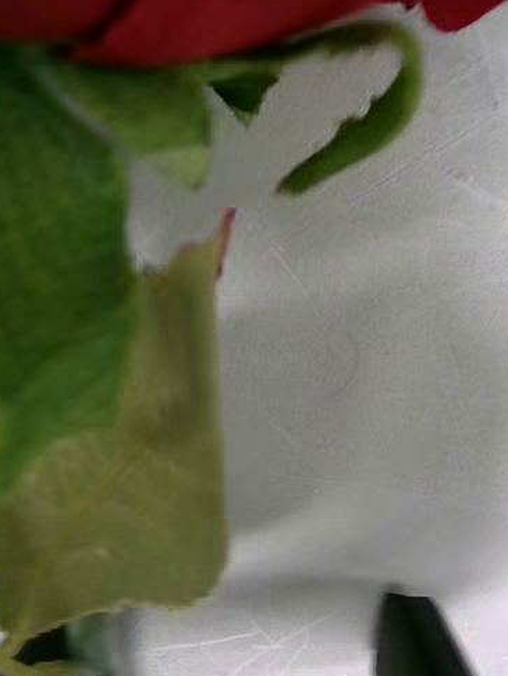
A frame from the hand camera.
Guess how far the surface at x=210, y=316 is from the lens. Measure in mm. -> 83 mm
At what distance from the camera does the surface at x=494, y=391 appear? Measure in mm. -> 87 mm
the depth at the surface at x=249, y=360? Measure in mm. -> 82 mm
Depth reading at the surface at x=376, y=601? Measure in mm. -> 102 mm
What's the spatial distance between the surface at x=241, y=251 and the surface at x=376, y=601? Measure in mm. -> 71 mm
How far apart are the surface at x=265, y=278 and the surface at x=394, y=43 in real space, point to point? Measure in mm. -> 33 mm
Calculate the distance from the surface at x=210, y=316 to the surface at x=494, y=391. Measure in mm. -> 46 mm
